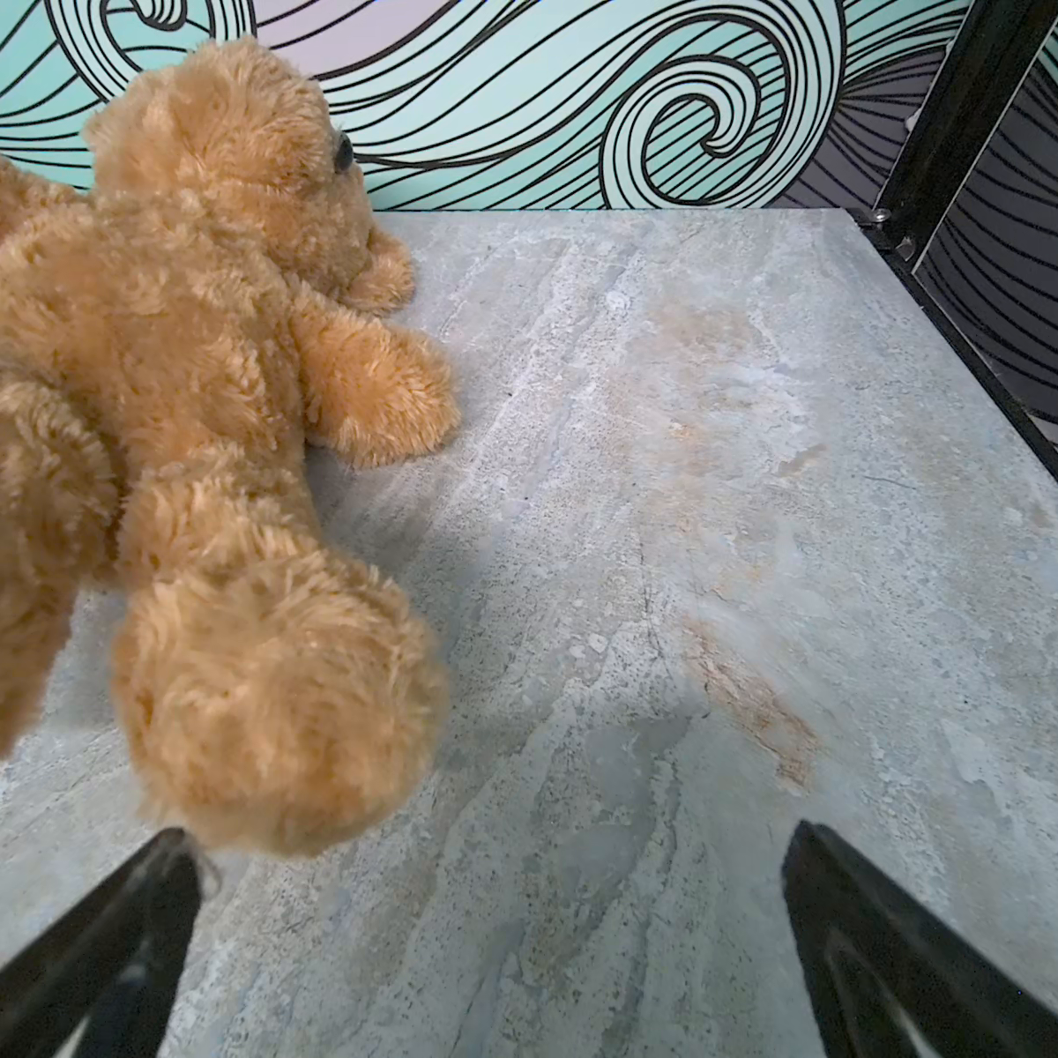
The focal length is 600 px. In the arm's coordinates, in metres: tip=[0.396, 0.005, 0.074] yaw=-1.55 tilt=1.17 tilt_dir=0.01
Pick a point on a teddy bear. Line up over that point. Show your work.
Teddy bear: at (67, 443)
Spot straight below the gripper: (473, 932)
Error right in the picture ≈ -0.103 m
Error up in the picture ≈ 0.087 m
Picture right, in the arm's axes = (cos(yaw), sin(yaw)) = (cos(-1.55), sin(-1.55)) = (0.021, -1.000)
Picture up, in the arm's axes = (-sin(yaw), cos(yaw)) = (1.000, 0.021)
Move = error right × picture right + error up × picture up = -0.103 × (0.021, -1.000) + 0.087 × (1.000, 0.021) = (0.085, 0.105) m
New position = tip + move = (0.396, 0.005) + (0.085, 0.105) = (0.481, 0.110) m
Length of the move = √(0.085² + 0.105²) = 0.135 m
Lined up before the move (within 0.02 m)? 0.135 ≥ 0.02, so no
